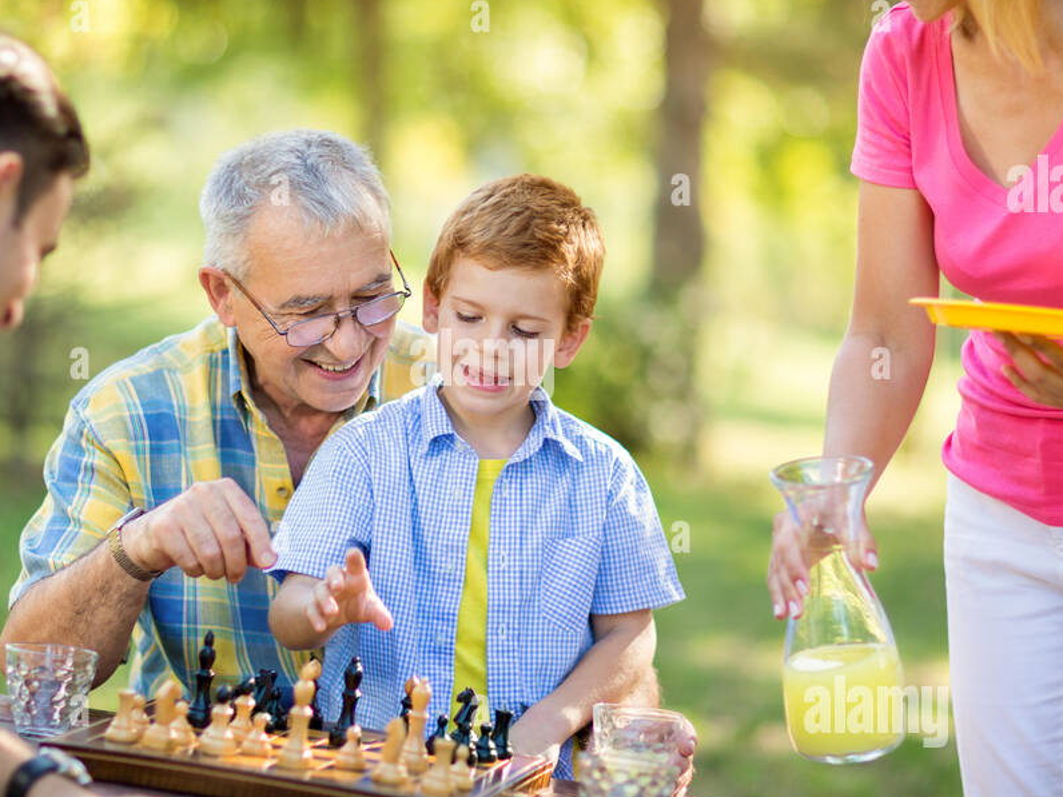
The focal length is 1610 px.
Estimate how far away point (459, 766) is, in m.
2.469
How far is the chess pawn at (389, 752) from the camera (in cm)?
247.7
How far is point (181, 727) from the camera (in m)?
2.611
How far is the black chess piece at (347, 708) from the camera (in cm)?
270.7
